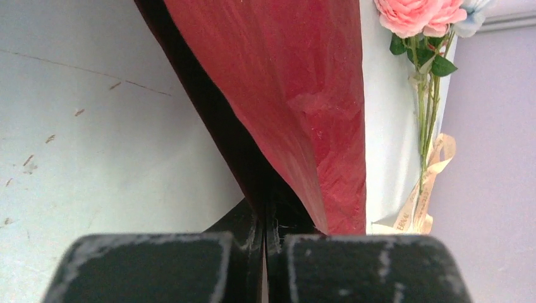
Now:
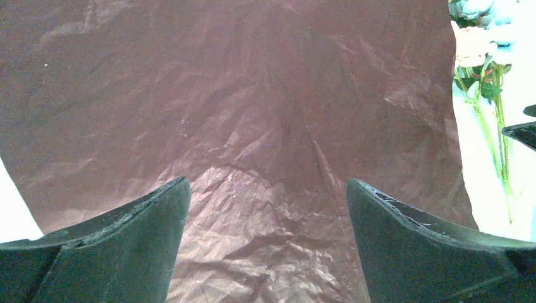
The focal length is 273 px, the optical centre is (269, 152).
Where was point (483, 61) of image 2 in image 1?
[446, 32]
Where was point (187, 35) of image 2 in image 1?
out of view
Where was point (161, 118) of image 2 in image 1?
out of view
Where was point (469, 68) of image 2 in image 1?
[427, 37]
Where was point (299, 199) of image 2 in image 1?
hidden
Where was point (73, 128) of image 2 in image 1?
out of view
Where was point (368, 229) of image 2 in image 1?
on the gripper
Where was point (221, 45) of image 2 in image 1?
out of view
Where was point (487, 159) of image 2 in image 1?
[417, 137]
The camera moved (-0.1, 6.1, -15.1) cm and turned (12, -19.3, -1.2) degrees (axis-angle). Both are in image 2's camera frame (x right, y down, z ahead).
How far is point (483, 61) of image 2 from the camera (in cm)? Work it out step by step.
Match in image 1: (446, 32)
Lens distortion: small
Corrected for the turn = (446, 32) rotated by (-12, 19.3, 1.2) degrees = (599, 73)
Shift in x = 599 − 483 = 116 px
Pixels from centre = 599 − 269 = 330 px
Depth = (focal length × move right − pixels from centre × move ahead) ÷ shift = (273 × (-0.1) − 330 × (-15.1)) ÷ 116 = (-27.3 − (-4983)) ÷ 116 = 4955.7 ÷ 116 = 42.7 cm
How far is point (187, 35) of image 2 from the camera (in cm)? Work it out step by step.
Match in image 1: out of view, so can't triangulate
Depth by eye ≈ 26.7 cm
